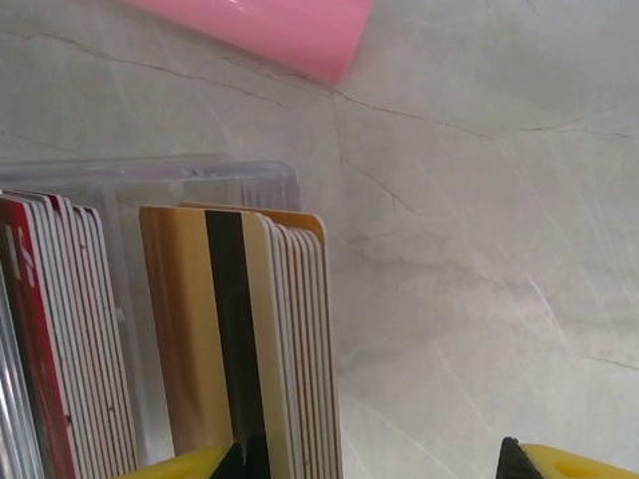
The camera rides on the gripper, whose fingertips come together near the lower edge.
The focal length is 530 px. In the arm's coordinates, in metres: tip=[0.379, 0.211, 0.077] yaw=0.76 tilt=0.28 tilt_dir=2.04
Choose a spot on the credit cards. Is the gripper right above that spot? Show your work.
Credit cards: pixel (277, 394)
Where the gripper would land: (353, 354)
Gap right in the image: about -0.015 m
Gap up in the image: about 0.017 m (measured in the arm's xy plane; from this camera angle, the point appears below the landing spot)
Image right, in the arm's axes = (cos(yaw), sin(yaw)) = (cos(0.76), sin(0.76)) = (0.725, 0.689)
Image up, in the arm's axes = (-sin(yaw), cos(yaw)) = (-0.689, 0.725)
Move = gap right * image right + gap up * image up = -0.015 * (0.725, 0.689) + 0.017 * (-0.689, 0.725) = (-0.023, 0.002) m
Target = tip + move = (0.379, 0.211) + (-0.023, 0.002) = (0.356, 0.213) m
Distance to move = sqrt((-0.023)^2 + 0.002^2) = 0.023 m
Lined up (within 0.02 m)? 0.023 >= 0.02, so no
